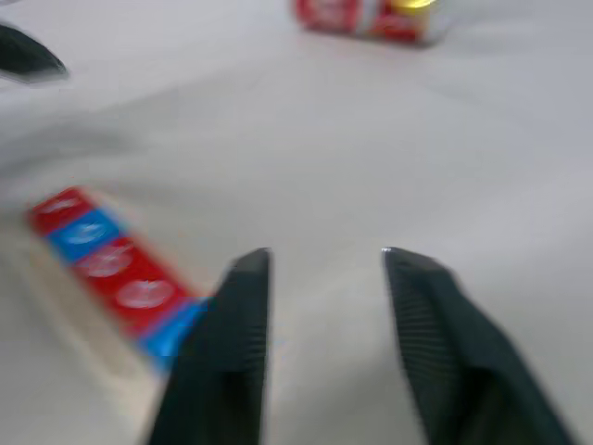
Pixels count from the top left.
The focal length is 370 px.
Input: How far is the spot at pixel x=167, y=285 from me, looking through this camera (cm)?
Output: 17.4 cm
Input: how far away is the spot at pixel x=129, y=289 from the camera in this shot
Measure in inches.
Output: 6.8 in
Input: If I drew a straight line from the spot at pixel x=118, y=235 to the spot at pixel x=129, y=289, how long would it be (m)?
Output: 0.037 m
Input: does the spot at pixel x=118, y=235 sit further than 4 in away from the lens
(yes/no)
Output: Yes
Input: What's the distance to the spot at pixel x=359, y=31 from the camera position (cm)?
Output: 34.9 cm
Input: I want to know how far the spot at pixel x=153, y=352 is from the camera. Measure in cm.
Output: 15.2 cm
